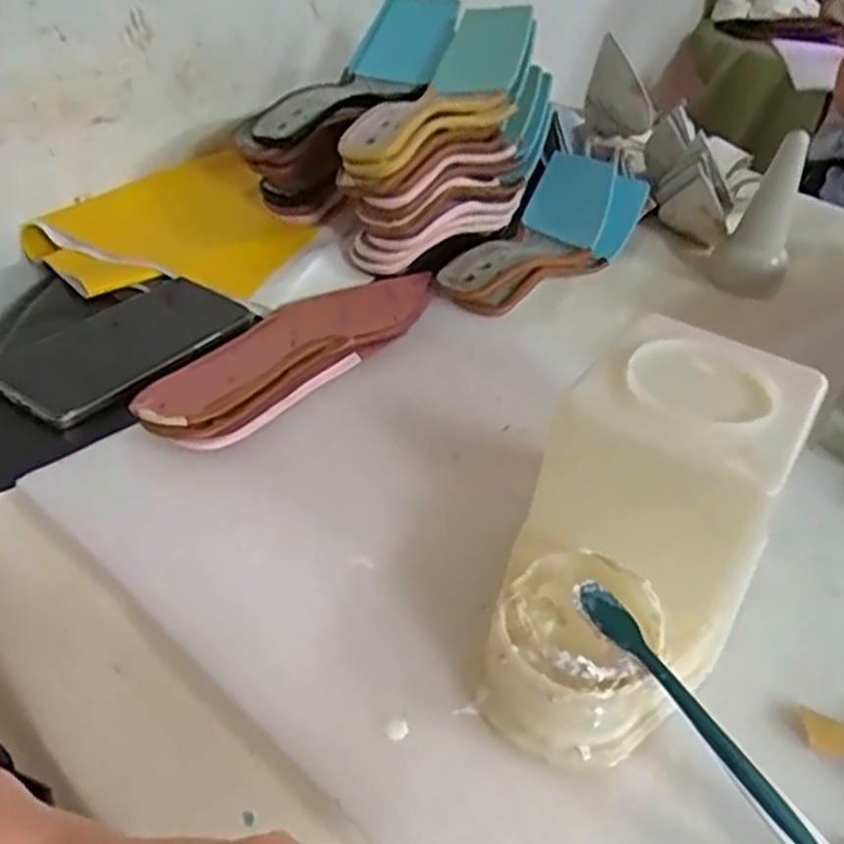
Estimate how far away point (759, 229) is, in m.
0.67
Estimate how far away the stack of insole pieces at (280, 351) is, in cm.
54.3
